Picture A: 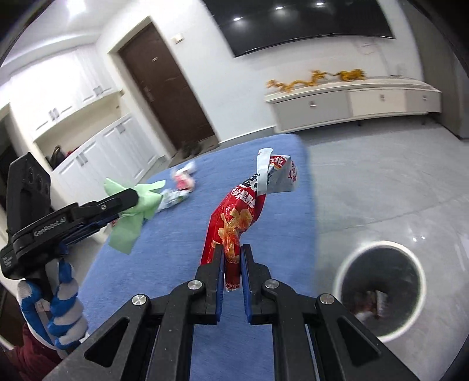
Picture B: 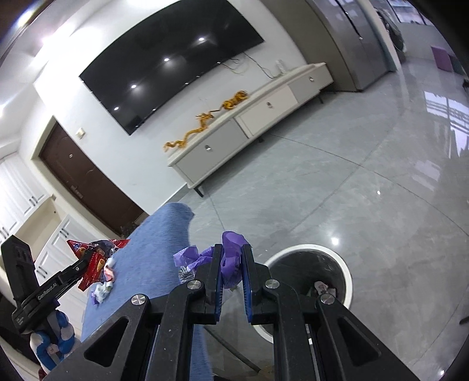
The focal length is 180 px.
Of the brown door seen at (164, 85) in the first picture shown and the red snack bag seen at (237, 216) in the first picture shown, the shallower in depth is the red snack bag.
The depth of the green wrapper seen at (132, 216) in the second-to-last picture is 17 centimetres.
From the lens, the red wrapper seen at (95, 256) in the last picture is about 18 centimetres away.
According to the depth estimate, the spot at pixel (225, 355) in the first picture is 15 centimetres from the camera.
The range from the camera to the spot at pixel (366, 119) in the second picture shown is 92 centimetres.
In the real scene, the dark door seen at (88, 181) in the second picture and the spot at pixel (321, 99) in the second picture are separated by 311 centimetres, point to point.
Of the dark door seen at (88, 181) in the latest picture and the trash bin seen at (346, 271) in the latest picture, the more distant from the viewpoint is the dark door.
